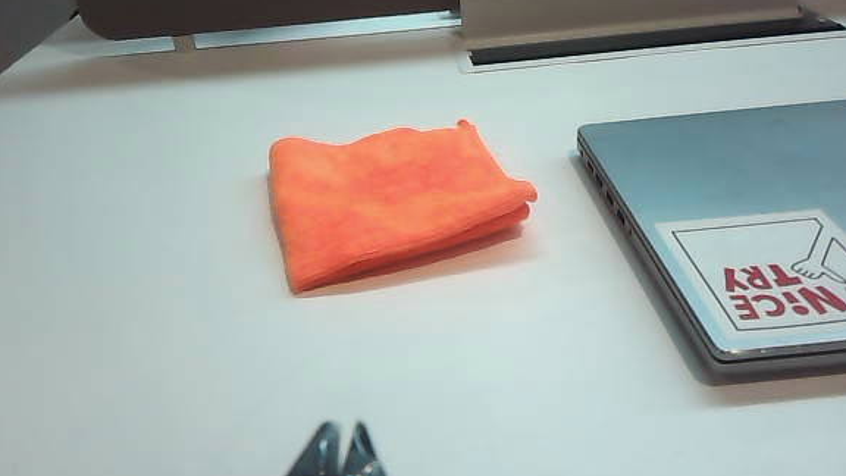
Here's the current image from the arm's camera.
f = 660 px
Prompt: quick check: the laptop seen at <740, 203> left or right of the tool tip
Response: Right

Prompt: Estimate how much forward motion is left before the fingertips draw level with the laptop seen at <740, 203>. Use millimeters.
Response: Approximately 264mm

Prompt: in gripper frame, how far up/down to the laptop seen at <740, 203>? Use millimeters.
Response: Down: 115mm

